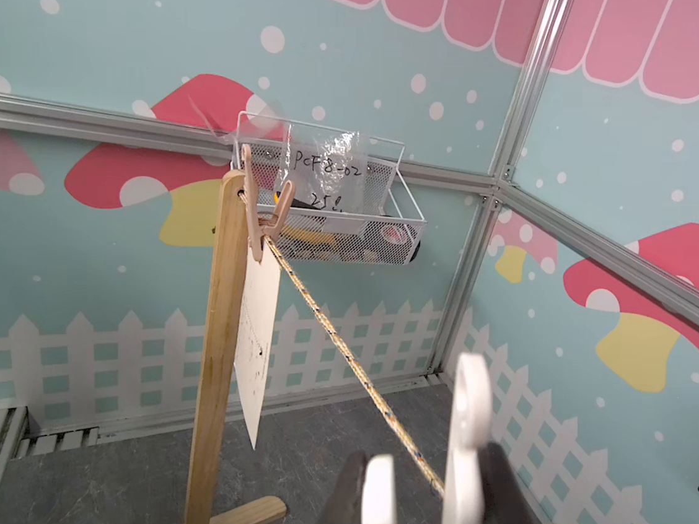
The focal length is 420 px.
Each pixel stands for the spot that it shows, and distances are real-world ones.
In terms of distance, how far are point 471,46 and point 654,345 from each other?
51.8 cm

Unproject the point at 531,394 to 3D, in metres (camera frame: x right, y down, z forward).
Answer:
(0.337, 0.228, 0.728)

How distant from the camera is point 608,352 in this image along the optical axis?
592 millimetres

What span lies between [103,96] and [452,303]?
684 millimetres

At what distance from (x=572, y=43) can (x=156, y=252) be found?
734 millimetres

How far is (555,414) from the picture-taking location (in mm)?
681

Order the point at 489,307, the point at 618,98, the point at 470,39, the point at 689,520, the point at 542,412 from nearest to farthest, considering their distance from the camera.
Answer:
the point at 689,520 → the point at 618,98 → the point at 470,39 → the point at 542,412 → the point at 489,307

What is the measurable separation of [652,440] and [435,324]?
474 mm

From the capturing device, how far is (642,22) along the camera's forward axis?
1.773 ft

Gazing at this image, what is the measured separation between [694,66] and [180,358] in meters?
0.87

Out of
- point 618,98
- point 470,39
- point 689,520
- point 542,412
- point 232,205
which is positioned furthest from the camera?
point 542,412

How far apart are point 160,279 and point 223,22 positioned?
35.0 cm

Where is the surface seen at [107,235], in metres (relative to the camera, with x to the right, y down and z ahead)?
(-0.317, -0.034, 0.619)

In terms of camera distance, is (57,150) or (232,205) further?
(57,150)

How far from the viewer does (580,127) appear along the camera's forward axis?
0.64 meters

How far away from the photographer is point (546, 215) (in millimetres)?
673

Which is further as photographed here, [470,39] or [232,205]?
[470,39]

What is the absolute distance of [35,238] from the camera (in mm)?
593

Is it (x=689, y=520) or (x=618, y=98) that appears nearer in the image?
(x=689, y=520)

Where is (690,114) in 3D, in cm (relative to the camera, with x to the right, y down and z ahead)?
(45.5, -18.3, 48.5)

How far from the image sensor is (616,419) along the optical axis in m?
0.58

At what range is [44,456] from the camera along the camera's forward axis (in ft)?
2.08

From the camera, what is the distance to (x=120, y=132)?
0.55 m
